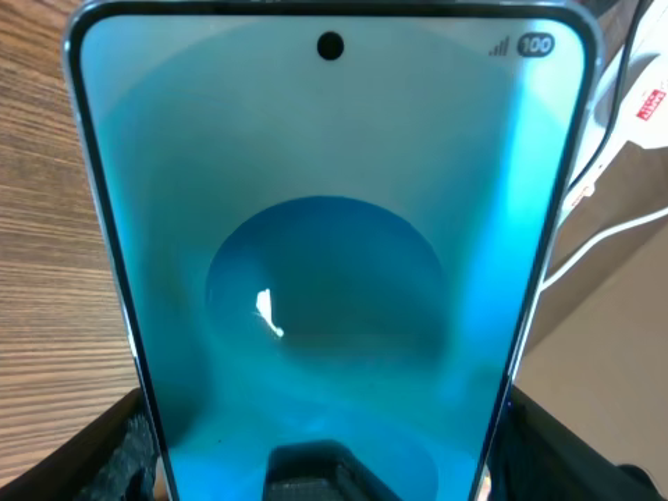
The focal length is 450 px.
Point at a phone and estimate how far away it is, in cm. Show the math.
Location: (329, 141)
Edges: (109, 250), (548, 252)
Span in the image = sqrt((548 - 109)**2 + (252 - 250)**2) = 439 px
True span ~ 7.1 cm
Depth = focal length * true span / span in the image = 450 * 7.1 / 439 = 7.3 cm
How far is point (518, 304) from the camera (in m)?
0.08
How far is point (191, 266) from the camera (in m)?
0.07
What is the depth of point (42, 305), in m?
0.19
